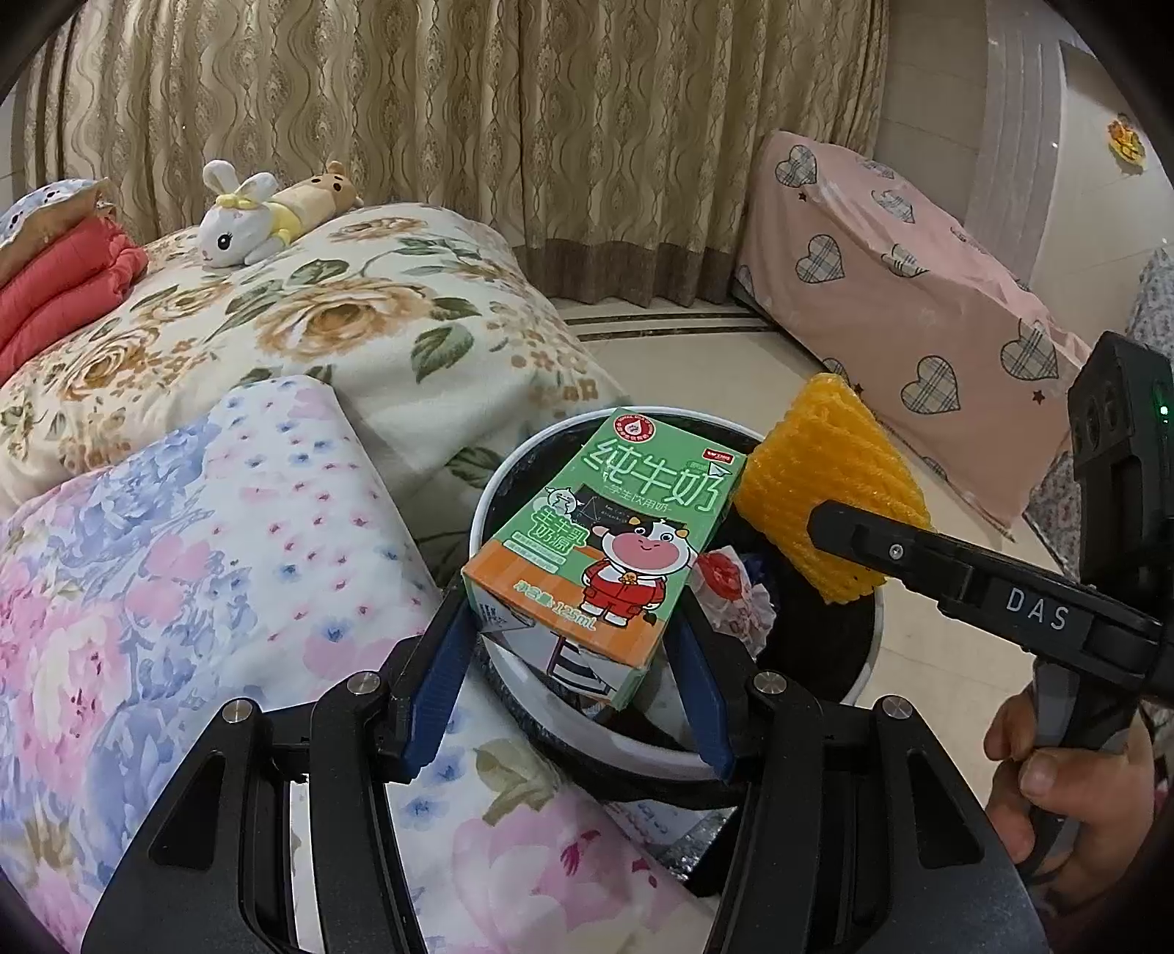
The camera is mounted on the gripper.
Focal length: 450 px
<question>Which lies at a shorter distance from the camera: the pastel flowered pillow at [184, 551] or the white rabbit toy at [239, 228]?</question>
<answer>The pastel flowered pillow.</answer>
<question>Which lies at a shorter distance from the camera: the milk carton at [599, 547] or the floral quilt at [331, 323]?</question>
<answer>The milk carton.</answer>
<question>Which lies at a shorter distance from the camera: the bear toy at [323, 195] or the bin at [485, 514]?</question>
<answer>The bin.</answer>
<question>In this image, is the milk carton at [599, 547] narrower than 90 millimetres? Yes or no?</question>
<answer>Yes.</answer>
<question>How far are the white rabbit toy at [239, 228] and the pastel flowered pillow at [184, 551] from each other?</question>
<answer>590 millimetres.</answer>
